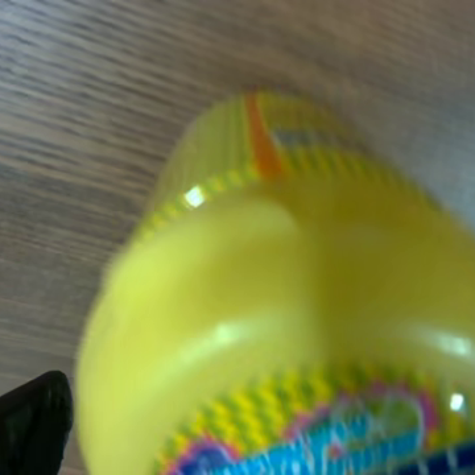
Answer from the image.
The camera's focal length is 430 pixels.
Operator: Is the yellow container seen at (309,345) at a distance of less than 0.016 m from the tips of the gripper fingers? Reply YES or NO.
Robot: NO
